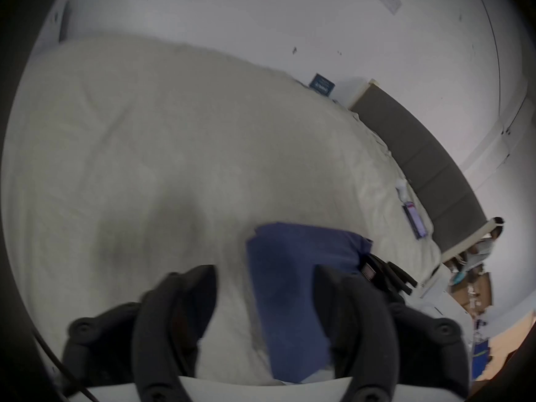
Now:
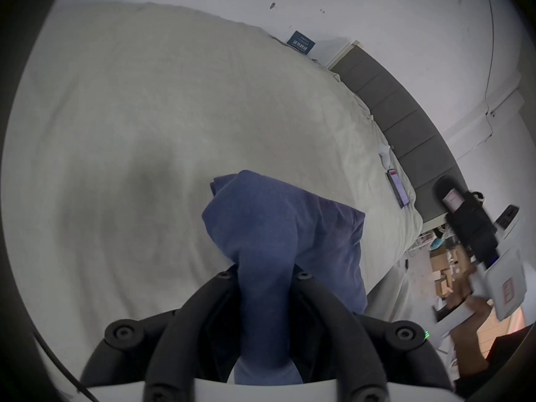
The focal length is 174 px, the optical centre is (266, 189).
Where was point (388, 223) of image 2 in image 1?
[403, 254]
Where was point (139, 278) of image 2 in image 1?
[176, 268]
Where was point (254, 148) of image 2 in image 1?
[278, 180]
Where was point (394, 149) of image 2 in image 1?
[411, 183]
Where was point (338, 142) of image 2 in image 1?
[354, 177]
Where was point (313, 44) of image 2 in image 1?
[333, 85]
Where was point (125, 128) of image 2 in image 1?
[175, 153]
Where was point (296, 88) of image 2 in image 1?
[317, 129]
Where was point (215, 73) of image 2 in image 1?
[247, 114]
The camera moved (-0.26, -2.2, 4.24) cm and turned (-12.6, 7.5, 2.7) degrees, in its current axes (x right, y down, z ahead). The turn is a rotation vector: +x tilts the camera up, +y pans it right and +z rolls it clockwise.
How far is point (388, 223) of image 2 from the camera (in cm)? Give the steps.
Match in image 1: (403, 254)
Lens distortion: too large to triangulate
Estimated depth ≈ 41.2 cm
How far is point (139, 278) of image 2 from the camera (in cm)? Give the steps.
Match in image 1: (176, 268)
Lens distortion: too large to triangulate
Estimated depth ≈ 10.6 cm
